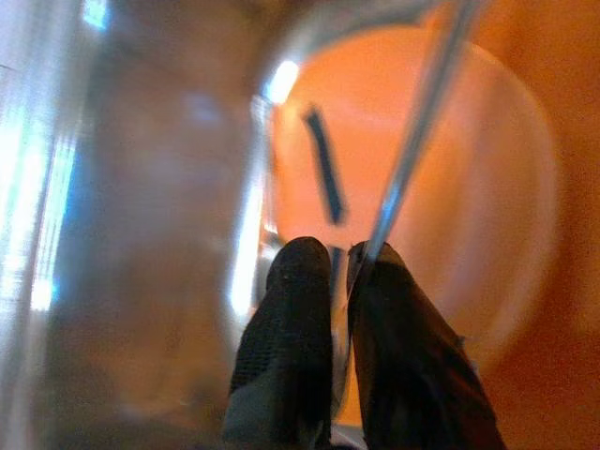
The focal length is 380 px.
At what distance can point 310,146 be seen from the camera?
269mm

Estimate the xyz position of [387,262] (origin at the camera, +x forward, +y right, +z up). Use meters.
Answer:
(0.080, 0.018, -0.007)

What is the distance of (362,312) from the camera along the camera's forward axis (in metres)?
0.072

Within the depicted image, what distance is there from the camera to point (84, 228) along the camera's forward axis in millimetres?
246

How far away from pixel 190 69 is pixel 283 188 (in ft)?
0.348

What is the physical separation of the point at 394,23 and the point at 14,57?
0.277 m

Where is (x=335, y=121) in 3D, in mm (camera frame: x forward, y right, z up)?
(252, 21, 70)

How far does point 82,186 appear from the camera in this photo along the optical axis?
0.243 meters

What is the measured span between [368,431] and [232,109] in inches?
10.23

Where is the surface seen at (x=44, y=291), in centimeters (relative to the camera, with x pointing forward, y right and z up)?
(24.5, -16.9, -4.2)

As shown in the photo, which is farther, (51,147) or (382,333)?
(51,147)

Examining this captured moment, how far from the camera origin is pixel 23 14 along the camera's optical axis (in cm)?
27.9

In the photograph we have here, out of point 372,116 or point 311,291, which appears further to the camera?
point 372,116

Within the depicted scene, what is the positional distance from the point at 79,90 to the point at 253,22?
0.415ft

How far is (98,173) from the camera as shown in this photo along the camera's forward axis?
246 mm

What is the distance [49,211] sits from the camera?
0.245 metres

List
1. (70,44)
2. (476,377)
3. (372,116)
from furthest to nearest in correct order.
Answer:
(70,44) → (372,116) → (476,377)

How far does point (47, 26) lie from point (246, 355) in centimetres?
32.7

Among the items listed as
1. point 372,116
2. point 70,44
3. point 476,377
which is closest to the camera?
point 476,377

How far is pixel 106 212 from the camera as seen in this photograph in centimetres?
25.1

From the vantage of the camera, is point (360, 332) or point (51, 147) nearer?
point (360, 332)

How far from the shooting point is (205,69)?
26.9 cm

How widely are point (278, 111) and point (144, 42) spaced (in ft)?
0.337
